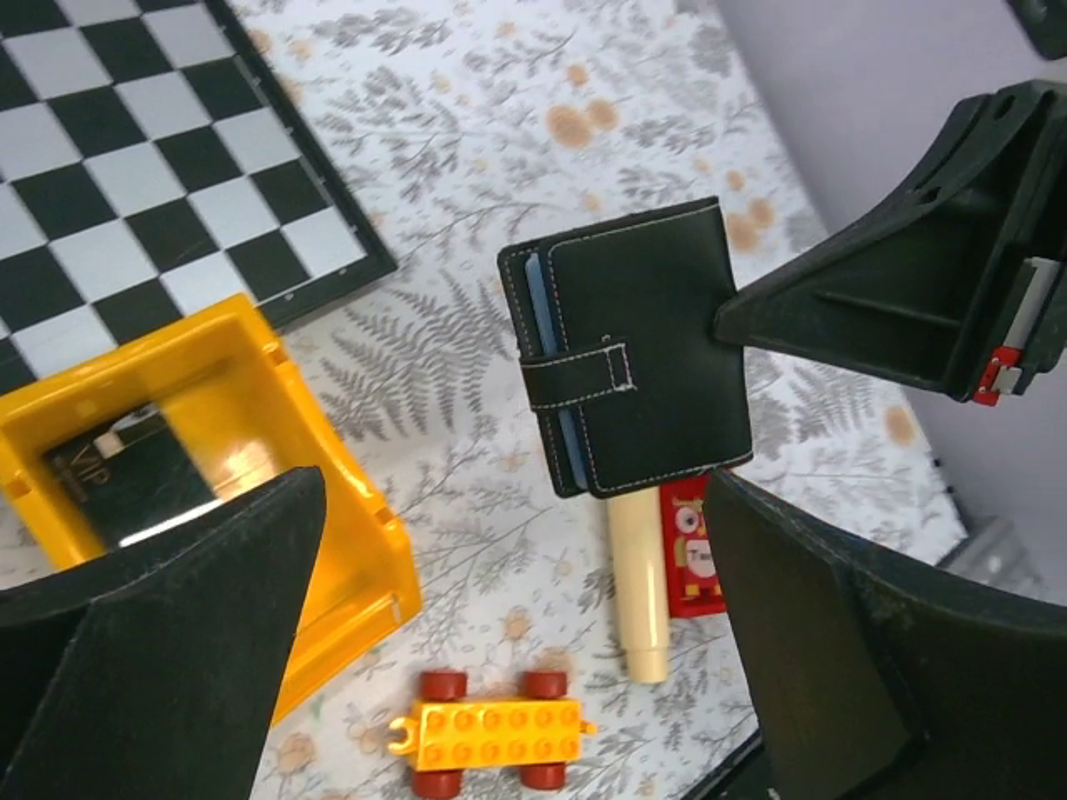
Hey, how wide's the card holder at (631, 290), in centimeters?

Around 7 centimeters, I'd say.

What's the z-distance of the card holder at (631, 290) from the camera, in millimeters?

The card holder at (631, 290) sits about 244 millimeters away.

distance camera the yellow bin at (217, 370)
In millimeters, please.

I'd say 351 millimeters.

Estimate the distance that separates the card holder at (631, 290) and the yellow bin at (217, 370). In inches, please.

Best guess: 9 inches.

